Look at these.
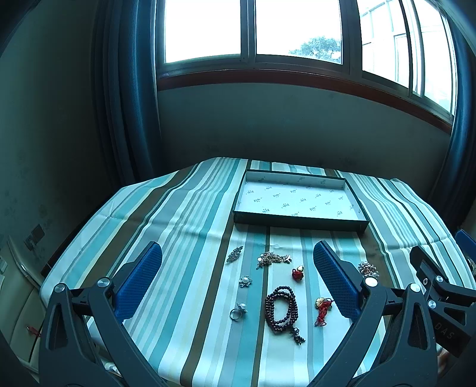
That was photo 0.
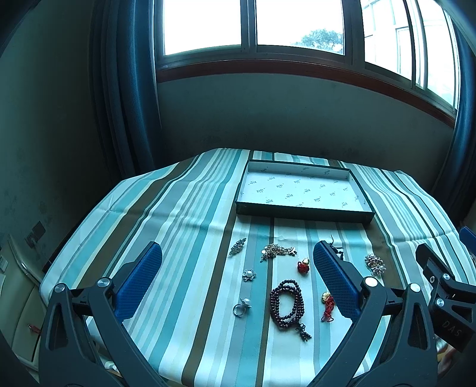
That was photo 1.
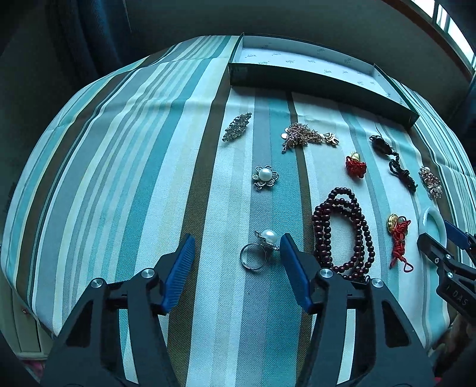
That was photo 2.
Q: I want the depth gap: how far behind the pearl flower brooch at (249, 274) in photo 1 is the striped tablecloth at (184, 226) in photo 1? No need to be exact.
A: 98 mm.
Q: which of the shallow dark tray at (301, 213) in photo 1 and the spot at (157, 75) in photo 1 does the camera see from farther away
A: The spot at (157, 75) in photo 1.
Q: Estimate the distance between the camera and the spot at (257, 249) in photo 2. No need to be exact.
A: 123 mm.
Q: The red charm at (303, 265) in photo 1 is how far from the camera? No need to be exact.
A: 274 mm.
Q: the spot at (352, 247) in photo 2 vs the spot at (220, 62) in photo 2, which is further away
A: The spot at (220, 62) in photo 2.
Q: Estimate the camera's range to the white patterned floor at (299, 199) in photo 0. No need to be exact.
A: 487 mm.
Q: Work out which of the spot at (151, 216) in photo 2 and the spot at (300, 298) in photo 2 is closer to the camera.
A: The spot at (300, 298) in photo 2.
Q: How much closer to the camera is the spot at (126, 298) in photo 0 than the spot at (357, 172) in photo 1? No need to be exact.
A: 523 mm.
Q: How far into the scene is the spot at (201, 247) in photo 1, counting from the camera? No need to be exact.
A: 329 mm.
